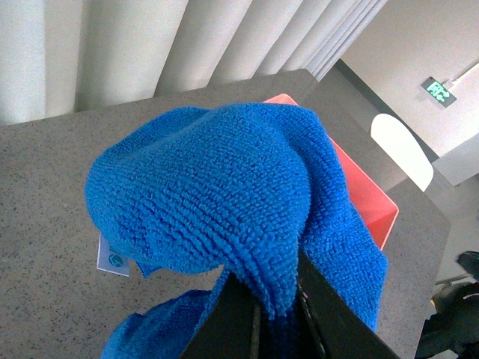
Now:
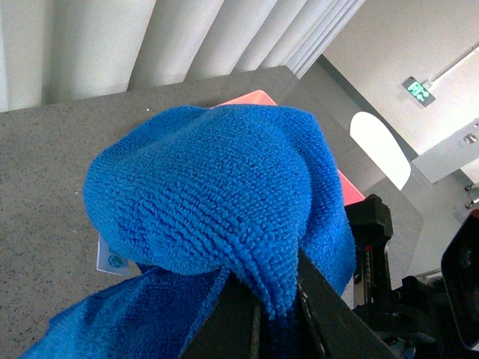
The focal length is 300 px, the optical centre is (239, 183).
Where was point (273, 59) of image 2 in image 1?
[293, 62]
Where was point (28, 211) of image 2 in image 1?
[65, 214]
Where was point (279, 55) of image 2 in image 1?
[299, 59]
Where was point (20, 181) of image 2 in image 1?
[57, 185]
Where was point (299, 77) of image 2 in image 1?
[318, 80]
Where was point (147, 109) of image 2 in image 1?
hidden
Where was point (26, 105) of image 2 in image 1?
[61, 112]
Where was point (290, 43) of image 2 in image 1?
[310, 46]
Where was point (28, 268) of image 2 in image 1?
[67, 270]
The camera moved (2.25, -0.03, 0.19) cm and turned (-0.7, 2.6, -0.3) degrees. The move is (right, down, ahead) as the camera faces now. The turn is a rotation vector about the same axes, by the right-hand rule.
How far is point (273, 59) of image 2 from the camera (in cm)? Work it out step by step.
Match in image 1: (293, 62)
Lens distortion: small
With the camera's turn undone = (293, 62) rotated by (0.7, -2.6, 0.3) degrees = (280, 59)
Shift in x = 280 - 273 = 7 px, too small to triangulate
Estimated depth ≈ 90.7 cm
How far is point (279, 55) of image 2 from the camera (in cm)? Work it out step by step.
Match in image 1: (299, 59)
Lens distortion: small
With the camera's turn undone = (299, 59) rotated by (0.7, -2.6, 0.3) degrees = (286, 56)
Shift in x = 286 - 279 = 7 px, too small to triangulate
Estimated depth ≈ 89.7 cm
